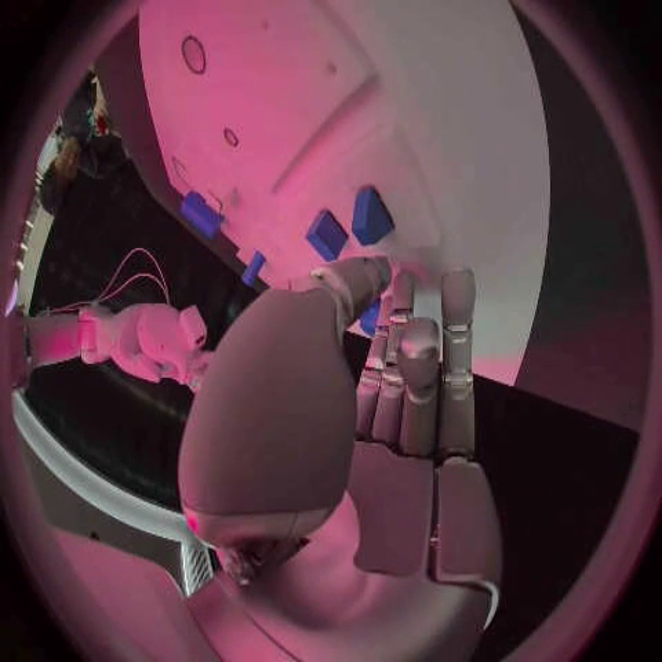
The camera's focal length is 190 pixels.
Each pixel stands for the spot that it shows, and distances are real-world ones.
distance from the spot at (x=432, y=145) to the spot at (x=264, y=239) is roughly 18.7 cm
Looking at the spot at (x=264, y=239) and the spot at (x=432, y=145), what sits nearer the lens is the spot at (x=432, y=145).
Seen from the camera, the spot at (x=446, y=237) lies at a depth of 7.7 cm.
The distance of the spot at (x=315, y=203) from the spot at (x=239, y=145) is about 6.0 cm.
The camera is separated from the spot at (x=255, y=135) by 7.7 cm.
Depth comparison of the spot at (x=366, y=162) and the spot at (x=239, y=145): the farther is the spot at (x=239, y=145).
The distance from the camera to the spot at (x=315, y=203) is 10.5 cm.
